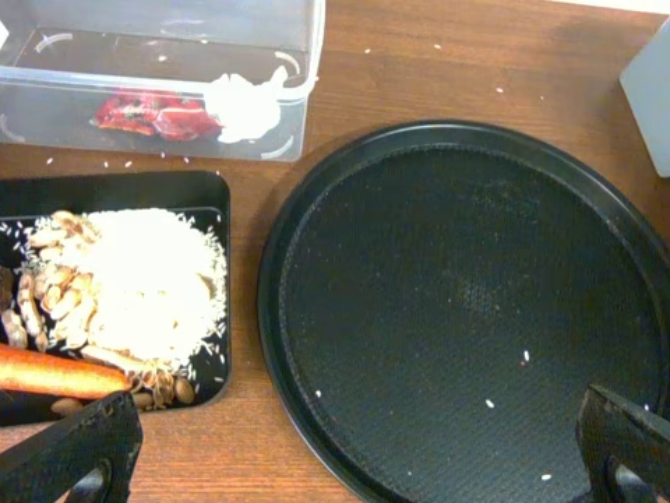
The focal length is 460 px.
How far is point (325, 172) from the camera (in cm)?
41.4
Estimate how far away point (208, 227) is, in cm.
38.7
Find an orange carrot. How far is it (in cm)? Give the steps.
Pixel: (20, 366)
Opposite edges: (21, 392), (30, 351)
Size in the image = sqrt((30 - 21)^2 + (392 - 351)^2) = 42 px
True size: about 2.7 cm
Distance = focal length * true size / size in the image = 460 * 2.7 / 42 = 29.6 cm
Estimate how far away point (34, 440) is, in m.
0.07
